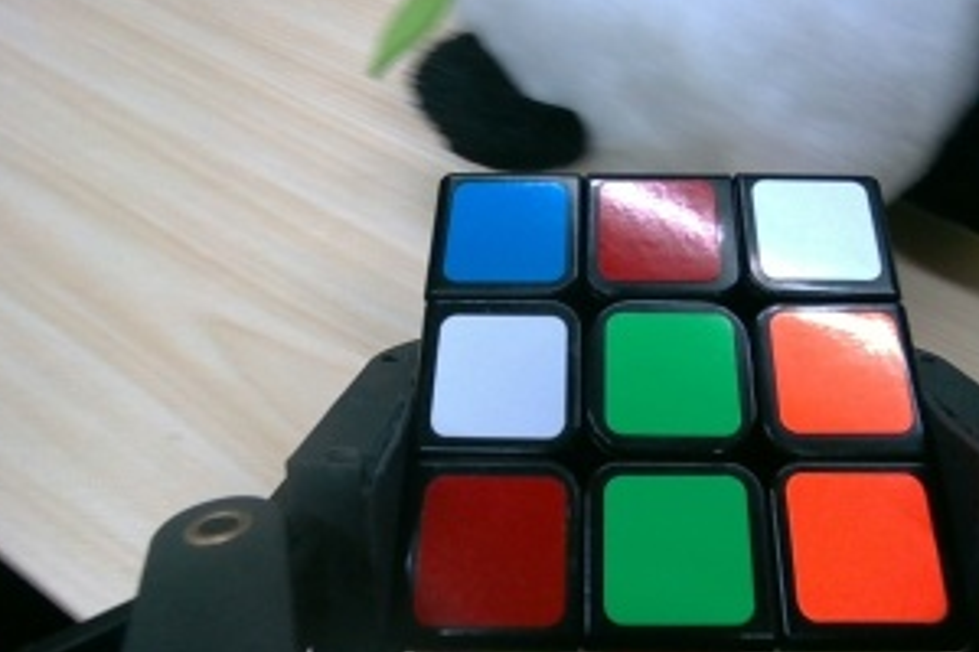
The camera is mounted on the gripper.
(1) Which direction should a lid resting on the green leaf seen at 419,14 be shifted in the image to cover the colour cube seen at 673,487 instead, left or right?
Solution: right
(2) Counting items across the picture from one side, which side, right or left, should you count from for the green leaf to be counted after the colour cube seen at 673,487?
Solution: right
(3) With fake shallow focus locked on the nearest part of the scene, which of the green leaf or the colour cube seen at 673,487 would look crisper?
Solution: the colour cube
